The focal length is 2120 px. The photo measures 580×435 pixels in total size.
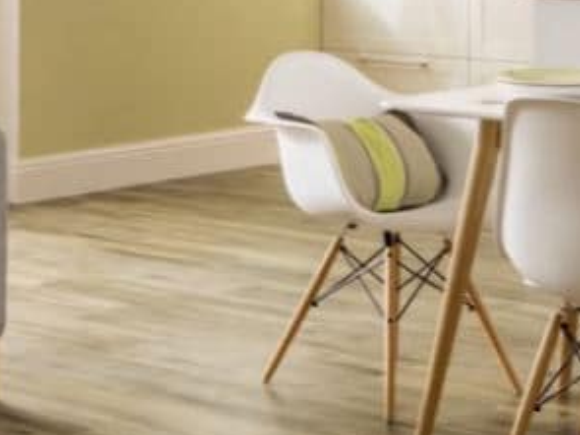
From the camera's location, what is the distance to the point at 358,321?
5814mm

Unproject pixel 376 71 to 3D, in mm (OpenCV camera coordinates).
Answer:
(370, -621, 9080)

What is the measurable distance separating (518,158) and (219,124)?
4872 millimetres

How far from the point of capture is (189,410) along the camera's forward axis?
4.86m

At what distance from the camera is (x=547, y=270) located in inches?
156

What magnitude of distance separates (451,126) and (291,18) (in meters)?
4.05

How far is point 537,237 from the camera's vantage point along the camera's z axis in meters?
3.94

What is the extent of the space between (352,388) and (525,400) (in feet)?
3.50

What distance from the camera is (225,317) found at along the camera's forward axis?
5.88 meters

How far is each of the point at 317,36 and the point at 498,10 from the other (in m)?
0.92

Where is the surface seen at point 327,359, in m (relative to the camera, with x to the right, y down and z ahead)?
(0.09, 0.36, 5.37)

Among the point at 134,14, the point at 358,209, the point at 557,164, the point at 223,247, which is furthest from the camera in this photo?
the point at 134,14

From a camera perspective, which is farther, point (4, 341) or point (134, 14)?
point (134, 14)

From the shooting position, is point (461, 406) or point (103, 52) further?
point (103, 52)

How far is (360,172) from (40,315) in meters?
1.40

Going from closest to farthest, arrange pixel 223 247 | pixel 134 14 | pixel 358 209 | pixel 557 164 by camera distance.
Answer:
pixel 557 164, pixel 358 209, pixel 223 247, pixel 134 14

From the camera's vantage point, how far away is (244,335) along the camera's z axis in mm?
5657

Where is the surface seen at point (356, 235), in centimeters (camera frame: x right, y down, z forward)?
(23, 6, 724)

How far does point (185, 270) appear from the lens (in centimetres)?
658

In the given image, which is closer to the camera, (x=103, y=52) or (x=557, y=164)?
(x=557, y=164)

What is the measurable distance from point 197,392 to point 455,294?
0.83m

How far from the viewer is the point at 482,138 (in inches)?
172

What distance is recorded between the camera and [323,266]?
198 inches
